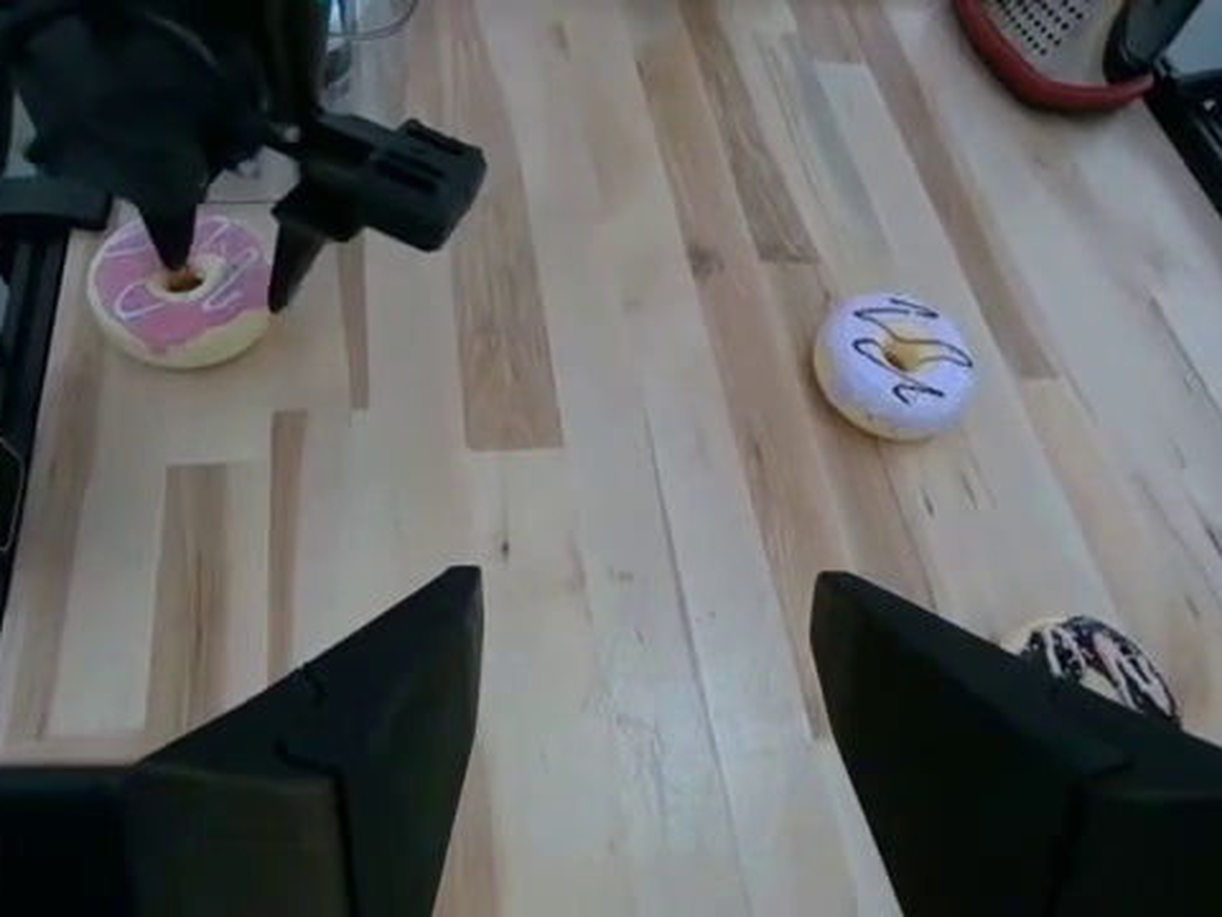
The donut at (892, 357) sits 43.4 centimetres from the camera.
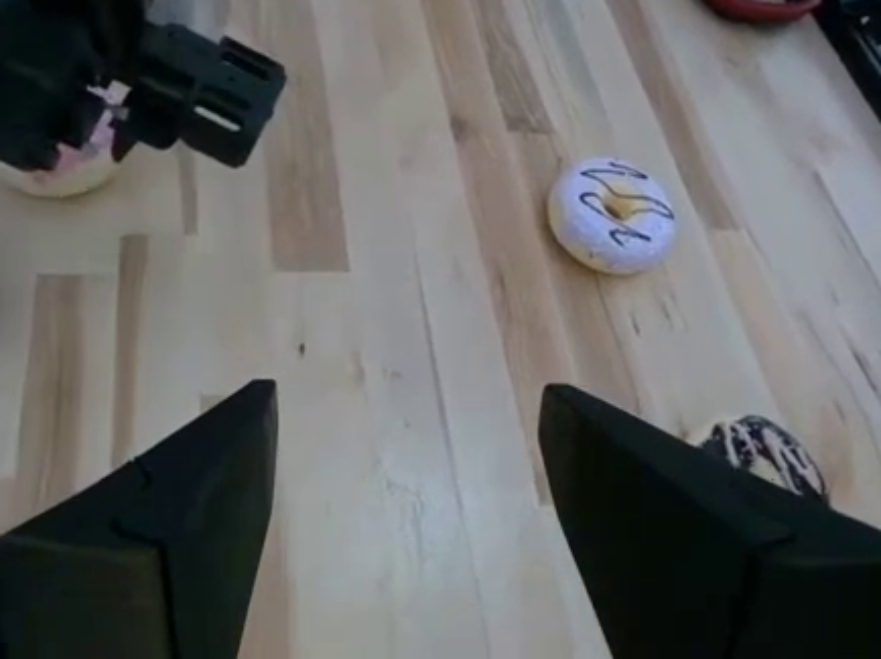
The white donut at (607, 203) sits 43.1 centimetres from the camera.
